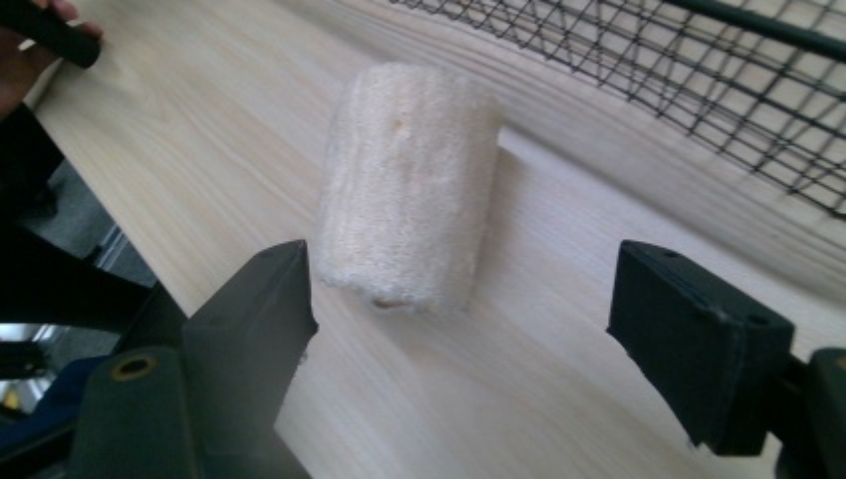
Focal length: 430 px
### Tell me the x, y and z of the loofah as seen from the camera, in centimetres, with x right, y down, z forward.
(-0.3, -1.8, 14.1)

